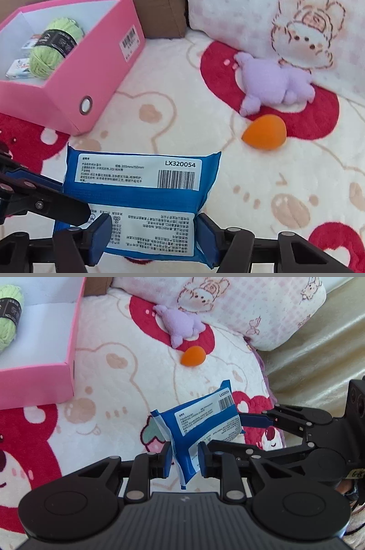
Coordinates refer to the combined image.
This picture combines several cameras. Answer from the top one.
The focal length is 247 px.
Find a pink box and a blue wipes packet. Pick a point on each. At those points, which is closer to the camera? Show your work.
Pink box: pixel (60, 100), depth: about 26.2 cm
Blue wipes packet: pixel (140, 193), depth: about 15.2 cm
Compare the depths: 15.2 < 26.2
Closer: blue wipes packet
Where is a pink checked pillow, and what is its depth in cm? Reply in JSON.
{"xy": [301, 1], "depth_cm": 21.7}
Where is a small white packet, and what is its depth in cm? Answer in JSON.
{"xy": [20, 70], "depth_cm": 41.8}
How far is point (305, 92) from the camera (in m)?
0.264
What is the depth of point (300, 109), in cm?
28.3
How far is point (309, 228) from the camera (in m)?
0.218
